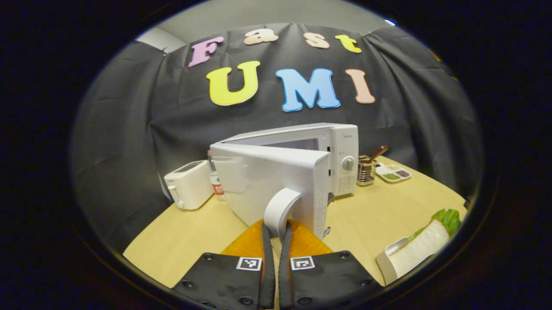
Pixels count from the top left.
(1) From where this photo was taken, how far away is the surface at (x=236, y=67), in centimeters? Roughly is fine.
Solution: 66 centimeters
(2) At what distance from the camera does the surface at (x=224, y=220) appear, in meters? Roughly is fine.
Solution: 0.40 meters
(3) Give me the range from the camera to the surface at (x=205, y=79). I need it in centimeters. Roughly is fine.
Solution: 66 centimeters
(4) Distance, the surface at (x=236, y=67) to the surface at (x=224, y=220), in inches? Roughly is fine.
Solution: 36 inches
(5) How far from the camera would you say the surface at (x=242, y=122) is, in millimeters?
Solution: 735 millimeters
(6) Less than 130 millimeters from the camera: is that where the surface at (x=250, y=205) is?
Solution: no
